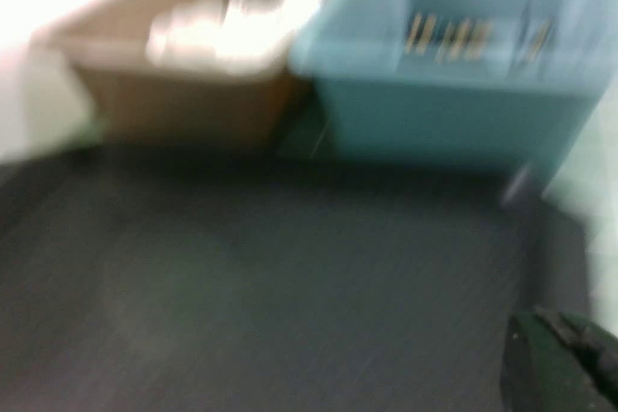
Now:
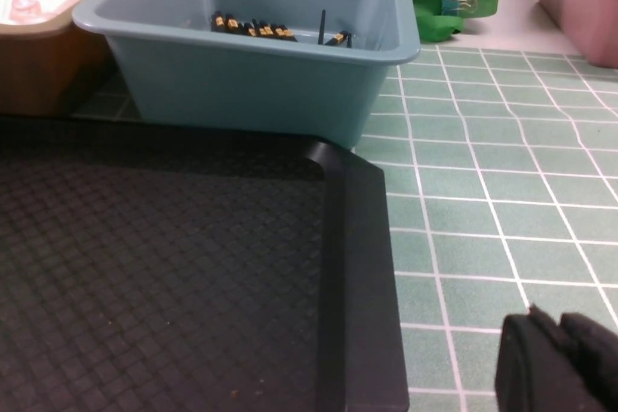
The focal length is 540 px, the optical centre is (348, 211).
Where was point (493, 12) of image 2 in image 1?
out of view
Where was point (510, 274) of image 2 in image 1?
out of view
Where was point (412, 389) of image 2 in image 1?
out of view
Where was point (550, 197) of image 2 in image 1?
out of view
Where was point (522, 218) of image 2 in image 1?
out of view
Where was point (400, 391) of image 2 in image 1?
out of view
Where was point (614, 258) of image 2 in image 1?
out of view
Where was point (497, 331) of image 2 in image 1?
out of view
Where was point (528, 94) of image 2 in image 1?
out of view
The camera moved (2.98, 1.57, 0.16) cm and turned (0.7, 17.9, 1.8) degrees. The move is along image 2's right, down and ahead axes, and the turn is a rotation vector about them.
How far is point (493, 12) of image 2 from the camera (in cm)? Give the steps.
Same point in image 1: out of view, so can't triangulate
Depth by eye ≈ 64.5 cm
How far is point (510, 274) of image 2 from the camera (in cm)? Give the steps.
Same point in image 1: out of view, so can't triangulate
Depth by eye ≈ 31.9 cm
